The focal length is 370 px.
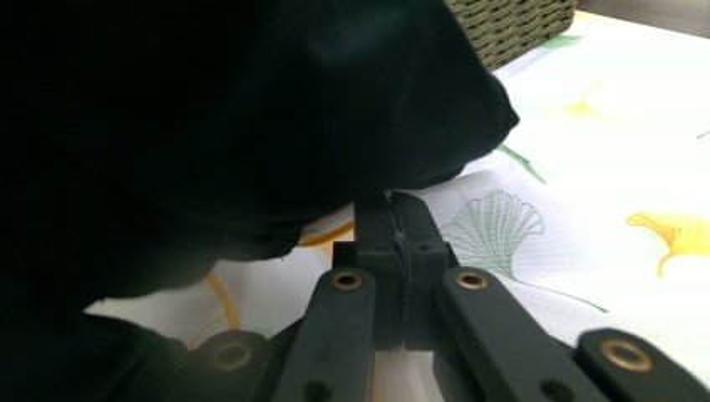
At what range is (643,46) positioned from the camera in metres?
0.298

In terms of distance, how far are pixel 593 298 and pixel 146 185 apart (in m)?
0.206

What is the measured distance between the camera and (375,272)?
0.262 feet

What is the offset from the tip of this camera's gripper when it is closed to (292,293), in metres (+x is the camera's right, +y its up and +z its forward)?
(-0.049, -0.055, 0.125)

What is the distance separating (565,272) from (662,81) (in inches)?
7.23

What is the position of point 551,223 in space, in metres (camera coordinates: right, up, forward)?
(0.120, -0.014, 0.219)

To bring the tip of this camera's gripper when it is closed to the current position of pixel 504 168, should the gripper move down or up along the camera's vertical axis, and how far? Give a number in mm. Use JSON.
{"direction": "up", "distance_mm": 29}

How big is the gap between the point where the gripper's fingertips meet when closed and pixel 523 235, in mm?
143

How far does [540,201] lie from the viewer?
0.231 m

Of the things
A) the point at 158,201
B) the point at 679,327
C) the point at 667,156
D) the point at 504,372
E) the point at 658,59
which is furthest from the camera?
the point at 658,59

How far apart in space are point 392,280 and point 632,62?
1.068 ft

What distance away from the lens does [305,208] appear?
0.097 metres

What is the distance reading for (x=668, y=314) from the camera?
6.74 inches

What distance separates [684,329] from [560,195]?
0.092 m

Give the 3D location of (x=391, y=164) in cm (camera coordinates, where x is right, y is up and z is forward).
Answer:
(1.0, 1.0, 10.4)

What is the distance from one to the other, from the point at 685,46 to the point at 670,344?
0.250 m

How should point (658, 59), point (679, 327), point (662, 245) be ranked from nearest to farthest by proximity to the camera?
point (679, 327)
point (662, 245)
point (658, 59)

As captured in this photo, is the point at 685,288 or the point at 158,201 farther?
the point at 685,288

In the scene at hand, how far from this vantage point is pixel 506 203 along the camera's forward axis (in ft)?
0.782

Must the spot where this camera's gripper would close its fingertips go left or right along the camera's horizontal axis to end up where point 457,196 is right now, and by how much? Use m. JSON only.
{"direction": "right", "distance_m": 0.063}

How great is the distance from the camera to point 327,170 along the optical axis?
0.092 meters

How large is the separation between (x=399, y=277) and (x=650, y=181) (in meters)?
0.220

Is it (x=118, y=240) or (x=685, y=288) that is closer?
(x=118, y=240)

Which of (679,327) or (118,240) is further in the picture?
(679,327)

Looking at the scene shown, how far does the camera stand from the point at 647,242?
19.5 centimetres

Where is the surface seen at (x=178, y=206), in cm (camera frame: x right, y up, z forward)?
(-3.9, -0.1, 8.1)

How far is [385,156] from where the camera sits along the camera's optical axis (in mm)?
99
